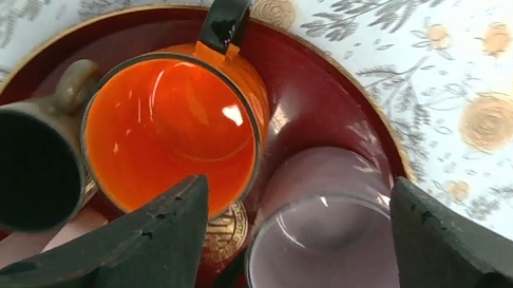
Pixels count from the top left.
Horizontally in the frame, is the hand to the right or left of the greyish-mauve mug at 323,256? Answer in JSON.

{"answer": "left"}

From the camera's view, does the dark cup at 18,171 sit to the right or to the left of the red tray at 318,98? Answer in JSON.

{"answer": "left"}

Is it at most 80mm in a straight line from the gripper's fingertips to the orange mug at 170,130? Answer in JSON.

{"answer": false}

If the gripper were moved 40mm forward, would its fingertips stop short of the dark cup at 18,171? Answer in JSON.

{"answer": true}

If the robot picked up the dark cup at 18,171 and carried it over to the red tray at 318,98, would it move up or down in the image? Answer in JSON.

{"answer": "up"}

